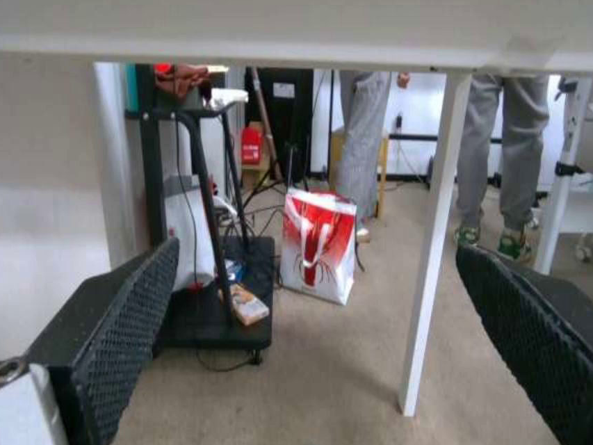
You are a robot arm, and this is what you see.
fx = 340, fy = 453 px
Prompt: Less than 8 ft between the lens and point 354,351?
Response: Yes.

Prompt: What's the distance from my viewpoint to point 315,309? Use a full sentence.
Response: The camera sees point 315,309 at a depth of 4.2 ft.

Prompt: For this image, determine the depth of point 413,236. Use a full sentence.
Response: In camera coordinates, point 413,236 has a depth of 6.4 ft.

